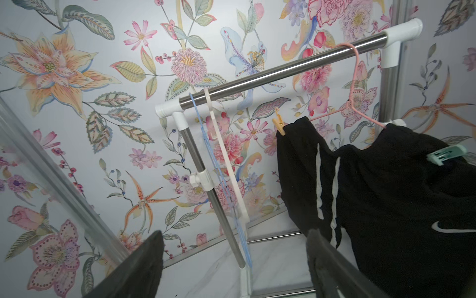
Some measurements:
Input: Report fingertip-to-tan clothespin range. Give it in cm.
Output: 42.2 cm
